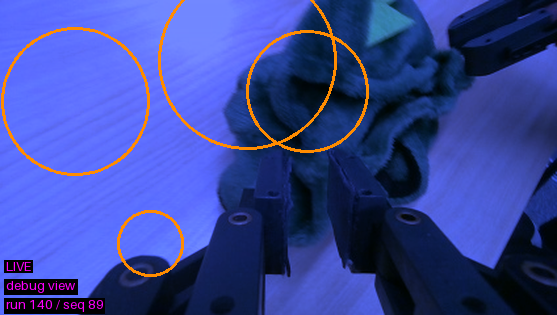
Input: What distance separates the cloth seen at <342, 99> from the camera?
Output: 0.150 m
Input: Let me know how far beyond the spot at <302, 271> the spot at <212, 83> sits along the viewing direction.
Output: 0.056 m
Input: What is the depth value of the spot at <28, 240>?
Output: 0.152 m
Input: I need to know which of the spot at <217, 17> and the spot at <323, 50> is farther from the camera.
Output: the spot at <217, 17>
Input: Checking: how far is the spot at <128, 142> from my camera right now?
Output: 0.188 m
